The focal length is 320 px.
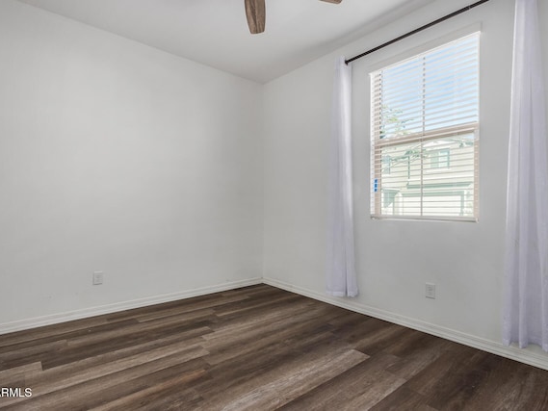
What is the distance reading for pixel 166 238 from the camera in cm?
342

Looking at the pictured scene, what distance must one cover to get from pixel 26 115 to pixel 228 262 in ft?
7.97

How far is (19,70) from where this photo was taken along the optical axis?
8.53 feet

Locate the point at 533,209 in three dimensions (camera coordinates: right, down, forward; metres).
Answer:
(1.59, 0.02, 1.99)

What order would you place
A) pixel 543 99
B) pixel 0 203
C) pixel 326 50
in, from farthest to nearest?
pixel 326 50, pixel 0 203, pixel 543 99

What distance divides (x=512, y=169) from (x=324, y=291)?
2068 mm

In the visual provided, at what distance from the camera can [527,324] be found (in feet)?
6.60

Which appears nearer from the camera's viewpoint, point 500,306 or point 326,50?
point 500,306

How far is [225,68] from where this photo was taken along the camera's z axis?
151 inches

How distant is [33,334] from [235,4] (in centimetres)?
306

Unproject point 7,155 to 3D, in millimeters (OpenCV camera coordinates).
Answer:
(-2113, -396, 2544)

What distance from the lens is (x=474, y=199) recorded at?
7.74 ft

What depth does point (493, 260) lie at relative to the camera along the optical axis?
7.34 ft

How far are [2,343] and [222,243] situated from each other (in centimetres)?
213

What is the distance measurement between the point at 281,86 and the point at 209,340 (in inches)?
119

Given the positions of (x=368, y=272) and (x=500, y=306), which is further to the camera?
(x=368, y=272)

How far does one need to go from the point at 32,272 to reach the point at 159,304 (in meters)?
1.15

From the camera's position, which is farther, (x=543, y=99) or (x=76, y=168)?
(x=76, y=168)

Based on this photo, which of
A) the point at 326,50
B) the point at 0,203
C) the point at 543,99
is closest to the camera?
the point at 543,99

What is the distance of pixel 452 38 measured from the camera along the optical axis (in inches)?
96.8

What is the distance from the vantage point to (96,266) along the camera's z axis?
2966mm

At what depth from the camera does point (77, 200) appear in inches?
113

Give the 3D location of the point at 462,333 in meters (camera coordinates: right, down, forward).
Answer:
(1.38, 0.94, 2.38)
